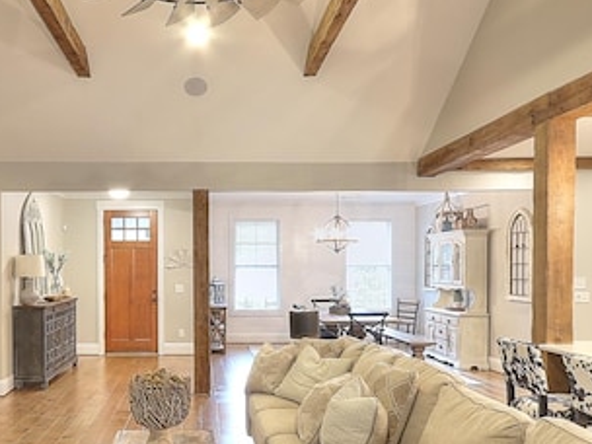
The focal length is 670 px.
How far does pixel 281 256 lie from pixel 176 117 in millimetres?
5476

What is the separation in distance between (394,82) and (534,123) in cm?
175

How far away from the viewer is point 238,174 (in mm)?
7073

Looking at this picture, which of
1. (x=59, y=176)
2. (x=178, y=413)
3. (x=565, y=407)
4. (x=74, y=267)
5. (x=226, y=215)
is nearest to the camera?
(x=178, y=413)

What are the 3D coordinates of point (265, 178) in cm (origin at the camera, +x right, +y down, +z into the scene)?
(-34, -45, 711)

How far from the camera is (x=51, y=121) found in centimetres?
630

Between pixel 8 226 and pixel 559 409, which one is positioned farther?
pixel 8 226

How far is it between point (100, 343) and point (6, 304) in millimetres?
3050

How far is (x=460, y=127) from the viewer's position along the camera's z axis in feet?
20.8

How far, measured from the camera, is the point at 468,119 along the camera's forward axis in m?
6.16

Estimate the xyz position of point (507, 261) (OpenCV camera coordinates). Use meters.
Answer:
(2.56, 0.52, 8.70)

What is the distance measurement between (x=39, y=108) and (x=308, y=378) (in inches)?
148

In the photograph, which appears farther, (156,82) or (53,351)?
(53,351)

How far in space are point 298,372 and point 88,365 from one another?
5.33m

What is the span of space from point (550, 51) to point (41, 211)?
6.14 m

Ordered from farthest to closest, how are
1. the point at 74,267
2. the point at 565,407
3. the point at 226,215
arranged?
the point at 226,215 → the point at 74,267 → the point at 565,407

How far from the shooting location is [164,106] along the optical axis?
635 centimetres

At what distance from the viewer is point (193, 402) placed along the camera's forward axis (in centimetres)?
652

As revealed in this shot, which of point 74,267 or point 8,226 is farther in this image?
point 74,267

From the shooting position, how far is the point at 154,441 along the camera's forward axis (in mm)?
2937

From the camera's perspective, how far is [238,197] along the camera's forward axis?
1108 cm

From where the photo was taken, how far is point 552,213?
4687 millimetres

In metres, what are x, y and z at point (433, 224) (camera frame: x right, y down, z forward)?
(2.12, 0.08, 11.06)
